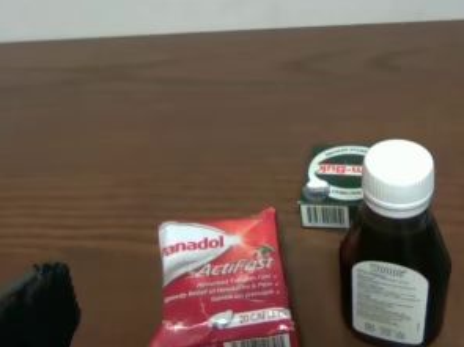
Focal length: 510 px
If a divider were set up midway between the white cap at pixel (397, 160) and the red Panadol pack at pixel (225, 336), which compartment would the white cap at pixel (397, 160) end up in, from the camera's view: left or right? Right
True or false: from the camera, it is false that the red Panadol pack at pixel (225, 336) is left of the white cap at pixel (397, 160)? False
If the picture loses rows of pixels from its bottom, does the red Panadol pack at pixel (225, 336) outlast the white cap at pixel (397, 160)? No
